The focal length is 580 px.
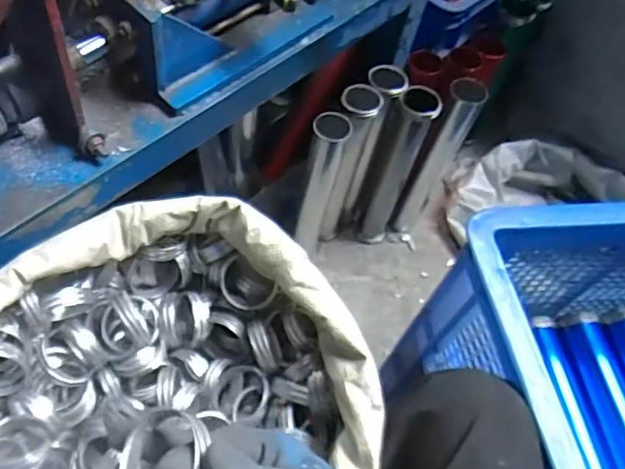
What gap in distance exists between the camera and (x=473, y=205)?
1.147 meters

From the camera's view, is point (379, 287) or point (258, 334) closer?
point (258, 334)

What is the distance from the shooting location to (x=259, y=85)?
0.672m

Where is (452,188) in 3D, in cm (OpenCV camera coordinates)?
(26.5, -9.2, 120.6)

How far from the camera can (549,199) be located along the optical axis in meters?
1.261

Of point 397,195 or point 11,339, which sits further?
point 397,195

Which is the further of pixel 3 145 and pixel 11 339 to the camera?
pixel 3 145

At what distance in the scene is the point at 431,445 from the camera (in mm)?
488

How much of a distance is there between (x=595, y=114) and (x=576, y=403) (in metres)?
0.640

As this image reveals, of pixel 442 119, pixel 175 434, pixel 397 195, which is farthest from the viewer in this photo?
pixel 397 195

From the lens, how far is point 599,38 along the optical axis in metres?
1.137

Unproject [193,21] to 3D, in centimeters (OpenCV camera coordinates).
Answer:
(-13.1, -23.4, 60.9)

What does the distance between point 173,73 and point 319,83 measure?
1.588 feet

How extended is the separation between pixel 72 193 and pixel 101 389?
0.195 m

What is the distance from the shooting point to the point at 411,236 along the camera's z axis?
118.1 centimetres

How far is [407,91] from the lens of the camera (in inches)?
35.36

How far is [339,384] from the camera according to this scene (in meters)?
0.504

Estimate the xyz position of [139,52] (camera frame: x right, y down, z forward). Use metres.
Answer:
(-0.181, -0.191, 0.574)

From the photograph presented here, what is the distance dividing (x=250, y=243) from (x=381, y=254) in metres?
0.628

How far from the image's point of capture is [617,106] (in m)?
1.172

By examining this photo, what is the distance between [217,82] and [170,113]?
66mm

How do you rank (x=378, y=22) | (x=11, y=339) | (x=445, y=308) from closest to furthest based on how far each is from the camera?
(x=11, y=339)
(x=445, y=308)
(x=378, y=22)

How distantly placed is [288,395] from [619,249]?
41.2cm
